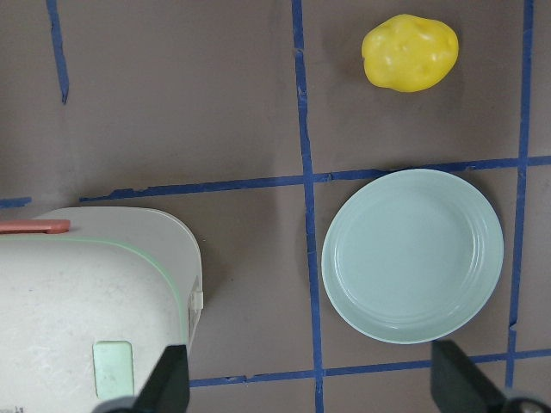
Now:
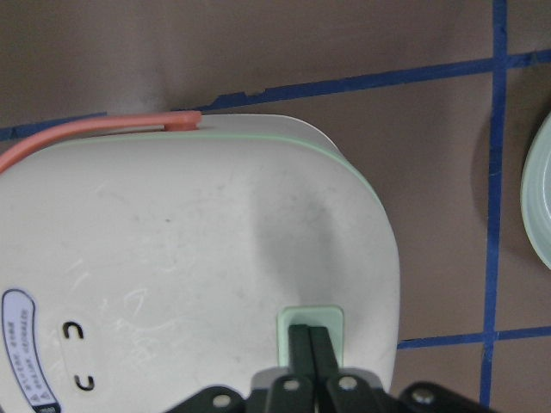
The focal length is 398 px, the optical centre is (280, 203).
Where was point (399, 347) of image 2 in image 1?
[252, 380]
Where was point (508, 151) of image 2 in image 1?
[319, 237]
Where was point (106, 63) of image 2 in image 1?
[33, 164]
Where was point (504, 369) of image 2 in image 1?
[332, 400]
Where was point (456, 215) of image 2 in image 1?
[287, 280]
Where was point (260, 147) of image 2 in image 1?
[89, 250]
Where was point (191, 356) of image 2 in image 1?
[42, 370]
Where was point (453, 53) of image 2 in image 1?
[276, 171]
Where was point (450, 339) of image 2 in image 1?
[290, 375]
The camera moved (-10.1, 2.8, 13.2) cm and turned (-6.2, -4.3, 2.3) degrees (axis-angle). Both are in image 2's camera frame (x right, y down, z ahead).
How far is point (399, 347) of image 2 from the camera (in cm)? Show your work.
Same point in image 1: (252, 380)
Lens distortion: small
With the camera's turn undone = (252, 380) rotated by (6.2, 4.3, -2.3) degrees = (288, 331)
Shift in x = 288 − 399 = -111 px
Pixels from centre = 288 − 280 = 8 px
Depth = (focal length × move right − pixels from centre × move ahead) / shift = (398 × (-10.1) − 8 × 13.2) / (-111) = (-4019.8 − 105.6) / (-111) = -4125.4 / (-111) = 37.2 cm
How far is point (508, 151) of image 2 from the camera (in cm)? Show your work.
Same point in image 1: (319, 237)
Lens distortion: small
With the camera's turn undone = (319, 237) rotated by (6.2, 4.3, -2.3) degrees = (350, 192)
Shift in x = 350 − 508 = -158 px
Pixels from centre = 350 − 280 = 70 px
Depth = (focal length × move right − pixels from centre × move ahead) / shift = (398 × (-10.1) − 70 × 13.2) / (-158) = (-4019.8 − 924) / (-158) = -4943.8 / (-158) = 31.3 cm
